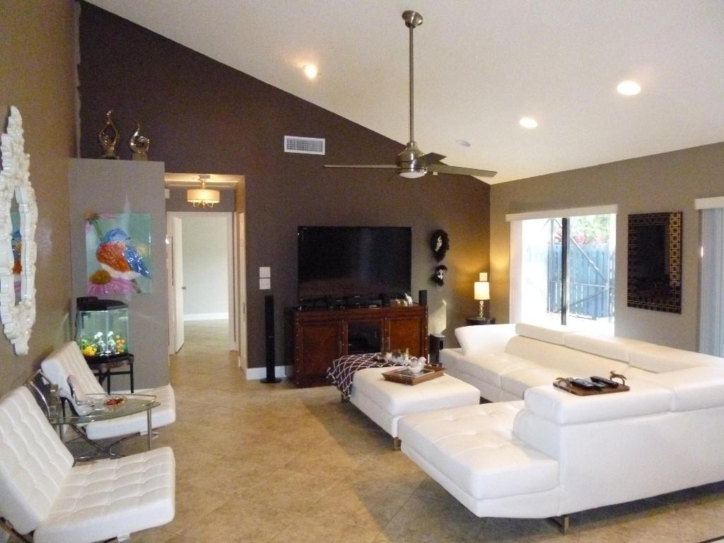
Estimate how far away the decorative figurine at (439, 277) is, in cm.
699.5
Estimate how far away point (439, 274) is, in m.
6.935
